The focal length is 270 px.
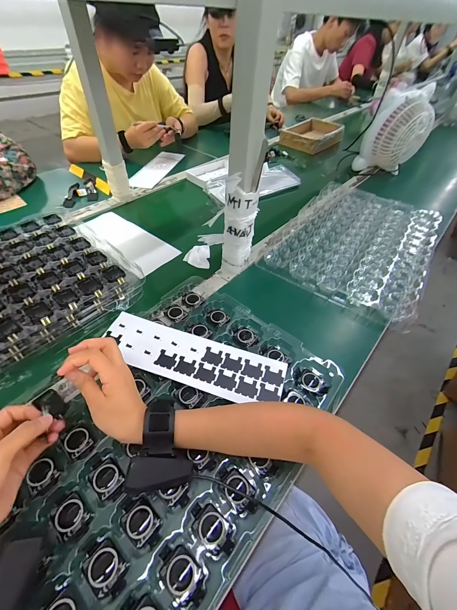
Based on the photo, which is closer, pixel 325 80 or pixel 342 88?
pixel 342 88

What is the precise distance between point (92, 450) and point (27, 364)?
0.648 feet

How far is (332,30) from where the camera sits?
1.499 meters

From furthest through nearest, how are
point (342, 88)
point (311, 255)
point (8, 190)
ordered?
point (342, 88) → point (8, 190) → point (311, 255)

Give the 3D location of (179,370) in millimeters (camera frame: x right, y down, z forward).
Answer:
(-76, 101, 405)

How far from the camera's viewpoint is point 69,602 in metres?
0.253

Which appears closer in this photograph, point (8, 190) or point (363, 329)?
point (363, 329)

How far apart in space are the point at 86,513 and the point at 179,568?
0.390ft

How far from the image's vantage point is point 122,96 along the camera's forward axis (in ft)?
3.176

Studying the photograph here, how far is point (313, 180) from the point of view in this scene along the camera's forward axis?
45.41 inches

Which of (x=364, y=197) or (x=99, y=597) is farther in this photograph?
(x=364, y=197)

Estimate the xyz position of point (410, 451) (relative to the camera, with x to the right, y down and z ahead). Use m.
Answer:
(0.759, 0.612, 1.108)

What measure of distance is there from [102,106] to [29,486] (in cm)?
73.0

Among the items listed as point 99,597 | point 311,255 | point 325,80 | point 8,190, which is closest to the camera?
point 99,597

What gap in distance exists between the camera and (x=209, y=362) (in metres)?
0.418

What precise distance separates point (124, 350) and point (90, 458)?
15.0 centimetres

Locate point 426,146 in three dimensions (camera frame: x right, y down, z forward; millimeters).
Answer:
(1074, -857, 1437)

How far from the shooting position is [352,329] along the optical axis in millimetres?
555

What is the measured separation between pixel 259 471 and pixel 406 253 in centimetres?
60.7

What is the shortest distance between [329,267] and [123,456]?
526 mm

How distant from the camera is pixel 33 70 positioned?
188.5cm

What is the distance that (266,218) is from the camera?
55.91 inches

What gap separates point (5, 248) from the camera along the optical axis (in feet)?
1.762
